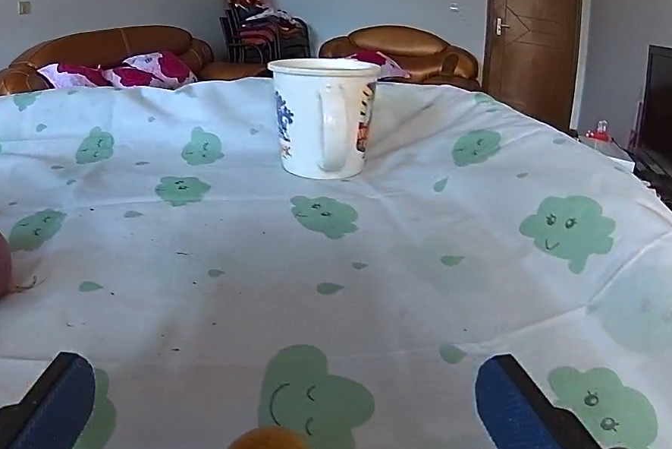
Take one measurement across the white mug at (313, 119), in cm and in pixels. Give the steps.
True size ≈ 8.1 cm
Edges: (275, 119), (371, 119)
Size in the image = 371 - 275 = 96 px
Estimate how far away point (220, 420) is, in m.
0.160
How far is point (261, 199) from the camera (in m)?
0.349
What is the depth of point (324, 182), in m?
0.386
